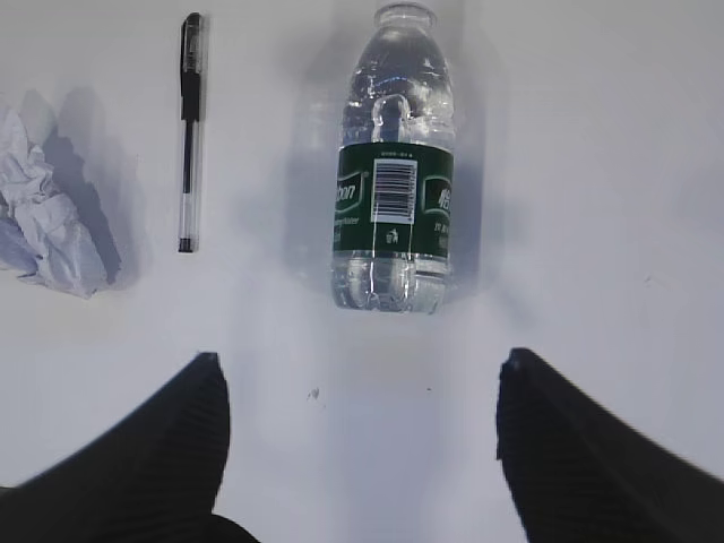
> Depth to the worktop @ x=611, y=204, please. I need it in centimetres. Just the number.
30
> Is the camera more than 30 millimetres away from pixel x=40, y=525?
Yes
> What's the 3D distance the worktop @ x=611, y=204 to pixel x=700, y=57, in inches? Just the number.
4
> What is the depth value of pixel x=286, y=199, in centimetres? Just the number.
34
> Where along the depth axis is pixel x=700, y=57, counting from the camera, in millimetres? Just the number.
300
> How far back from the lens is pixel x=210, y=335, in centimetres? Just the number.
34
